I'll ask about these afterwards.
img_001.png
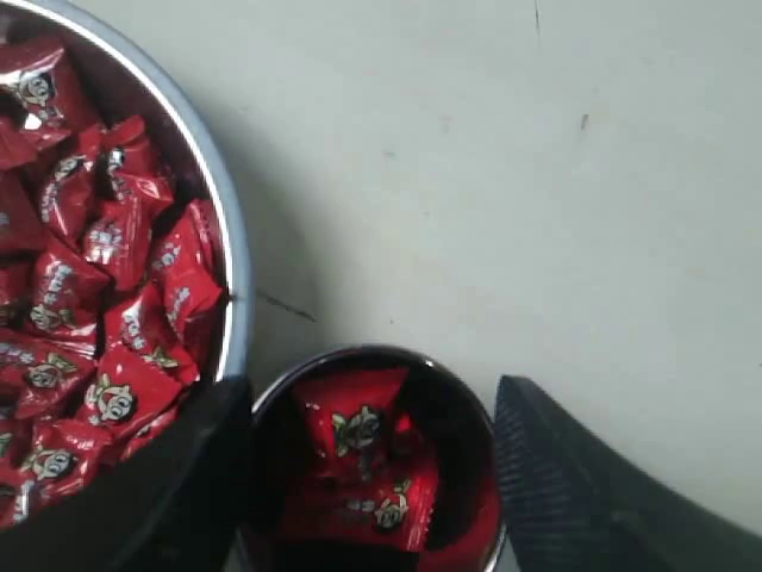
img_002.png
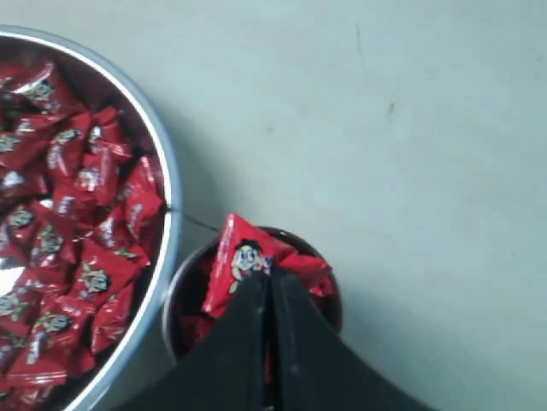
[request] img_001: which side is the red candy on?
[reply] Left.
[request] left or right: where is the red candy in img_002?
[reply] Left.
